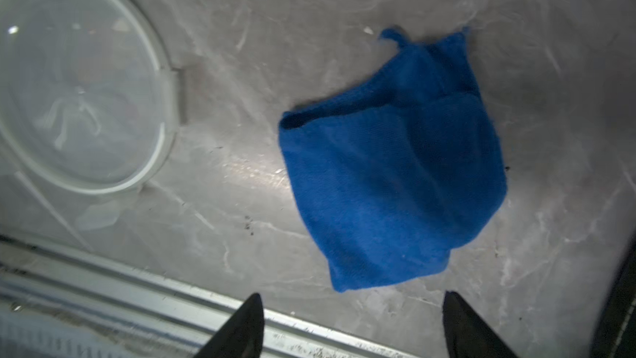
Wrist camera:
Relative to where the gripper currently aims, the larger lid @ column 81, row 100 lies 8.3 inches left and 1.8 inches up.
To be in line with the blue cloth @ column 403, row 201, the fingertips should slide 1.4 inches right.
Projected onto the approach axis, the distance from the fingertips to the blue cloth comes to 2.7 inches.
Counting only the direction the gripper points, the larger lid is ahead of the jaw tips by 5.1 inches.
